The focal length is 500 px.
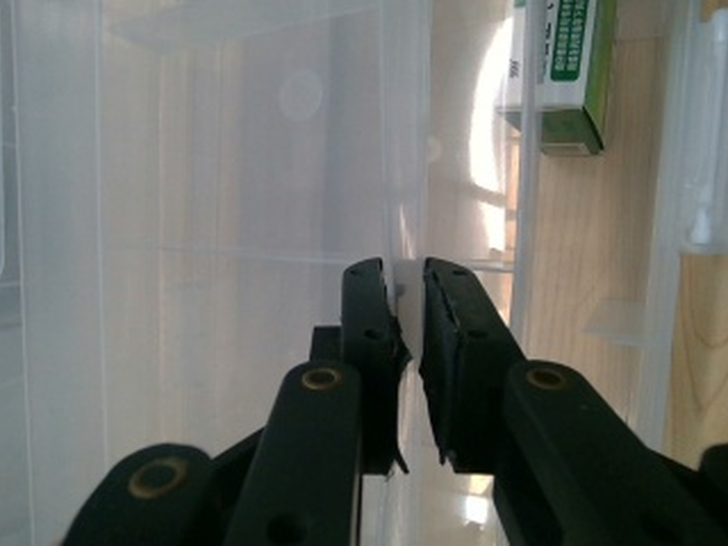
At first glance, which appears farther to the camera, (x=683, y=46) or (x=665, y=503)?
(x=683, y=46)

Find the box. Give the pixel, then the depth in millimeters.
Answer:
(410,283), 111 millimeters

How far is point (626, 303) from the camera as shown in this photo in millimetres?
234

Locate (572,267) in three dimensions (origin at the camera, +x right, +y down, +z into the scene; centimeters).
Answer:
(10.2, -0.3, 24.5)

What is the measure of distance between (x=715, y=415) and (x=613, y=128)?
0.14m

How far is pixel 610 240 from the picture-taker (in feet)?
0.77

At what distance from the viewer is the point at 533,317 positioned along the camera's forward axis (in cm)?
25.4

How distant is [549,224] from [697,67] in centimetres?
11.8

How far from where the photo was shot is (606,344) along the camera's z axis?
239 mm

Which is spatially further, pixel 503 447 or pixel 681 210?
pixel 681 210

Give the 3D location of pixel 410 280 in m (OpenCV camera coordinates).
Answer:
(0.010, 0.002, 0.111)

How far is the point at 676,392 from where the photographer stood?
227 mm

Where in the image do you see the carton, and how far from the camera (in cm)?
(563, 78), 15.4 cm

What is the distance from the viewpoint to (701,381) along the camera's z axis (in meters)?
0.22

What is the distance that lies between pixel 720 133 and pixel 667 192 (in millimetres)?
19

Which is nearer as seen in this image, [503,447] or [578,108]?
[503,447]

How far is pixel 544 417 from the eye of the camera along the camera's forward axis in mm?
63

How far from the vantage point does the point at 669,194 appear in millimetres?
140

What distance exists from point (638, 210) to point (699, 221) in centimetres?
10.1
